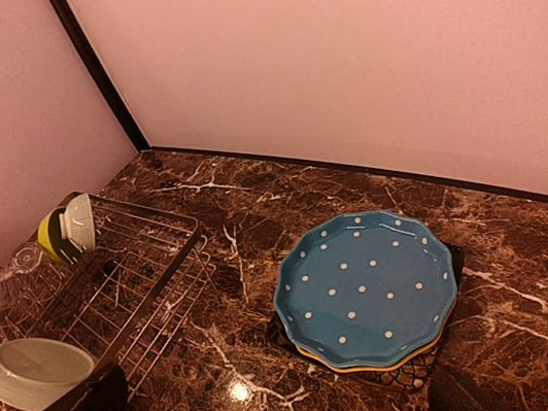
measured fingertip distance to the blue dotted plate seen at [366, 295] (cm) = 28.8
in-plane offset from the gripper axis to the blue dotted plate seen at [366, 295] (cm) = right 9.3, down 15.0
